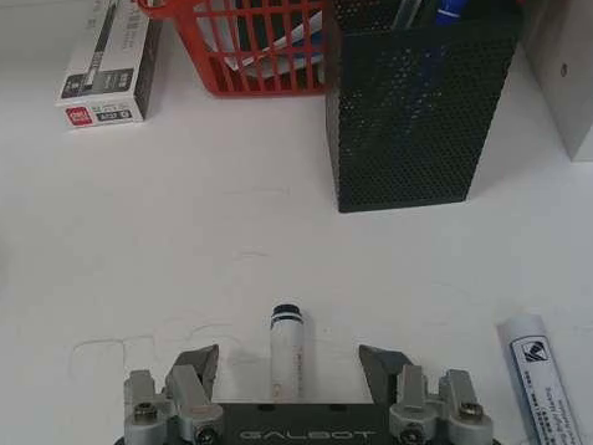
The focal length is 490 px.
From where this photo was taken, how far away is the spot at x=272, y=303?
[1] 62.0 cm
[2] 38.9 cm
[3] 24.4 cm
[3] 24.4 cm
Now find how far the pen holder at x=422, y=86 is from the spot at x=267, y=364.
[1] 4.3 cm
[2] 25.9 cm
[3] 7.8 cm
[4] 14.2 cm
[4] 14.2 cm
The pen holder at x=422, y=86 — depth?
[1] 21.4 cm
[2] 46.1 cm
[1] 21.4 cm
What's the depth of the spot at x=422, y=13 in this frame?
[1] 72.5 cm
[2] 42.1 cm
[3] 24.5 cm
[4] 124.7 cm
[3] 24.5 cm
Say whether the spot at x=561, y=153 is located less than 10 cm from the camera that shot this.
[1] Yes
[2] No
[2] No
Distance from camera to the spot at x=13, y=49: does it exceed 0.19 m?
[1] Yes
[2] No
[1] Yes
